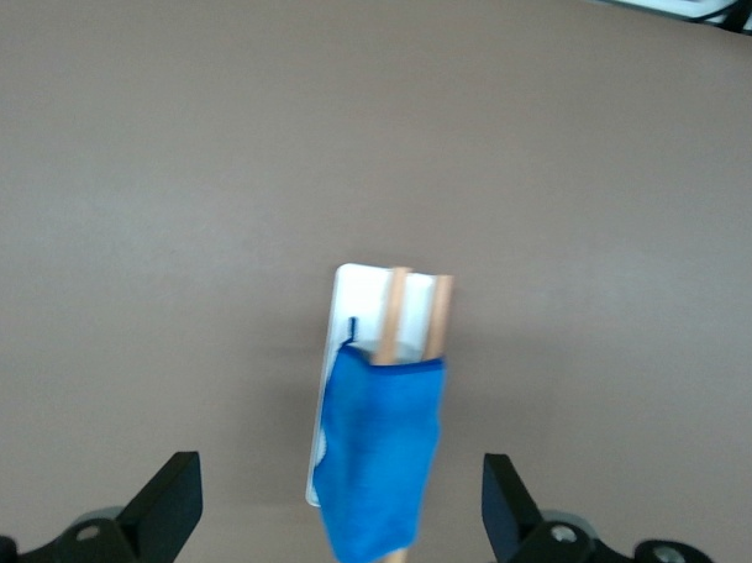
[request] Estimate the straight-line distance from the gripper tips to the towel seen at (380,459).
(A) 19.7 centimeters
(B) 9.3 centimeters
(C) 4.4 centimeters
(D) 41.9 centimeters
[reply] (A) 19.7 centimeters
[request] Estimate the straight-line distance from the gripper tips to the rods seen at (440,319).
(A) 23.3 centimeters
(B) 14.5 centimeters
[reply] (A) 23.3 centimeters
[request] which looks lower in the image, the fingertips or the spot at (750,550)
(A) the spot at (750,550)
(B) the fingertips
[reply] (A) the spot at (750,550)
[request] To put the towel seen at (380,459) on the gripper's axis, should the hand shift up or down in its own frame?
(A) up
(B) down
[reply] (B) down
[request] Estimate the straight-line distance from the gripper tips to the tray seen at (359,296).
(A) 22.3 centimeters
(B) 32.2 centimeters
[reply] (B) 32.2 centimeters
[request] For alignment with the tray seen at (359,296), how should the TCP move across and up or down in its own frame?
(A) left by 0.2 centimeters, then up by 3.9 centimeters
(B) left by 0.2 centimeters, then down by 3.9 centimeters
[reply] (A) left by 0.2 centimeters, then up by 3.9 centimeters
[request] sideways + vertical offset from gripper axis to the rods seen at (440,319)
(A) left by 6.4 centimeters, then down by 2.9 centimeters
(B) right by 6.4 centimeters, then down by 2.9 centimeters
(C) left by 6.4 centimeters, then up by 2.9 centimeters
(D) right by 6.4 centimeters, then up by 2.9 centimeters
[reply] (D) right by 6.4 centimeters, then up by 2.9 centimeters
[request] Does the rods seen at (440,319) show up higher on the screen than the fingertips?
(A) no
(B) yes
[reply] (B) yes
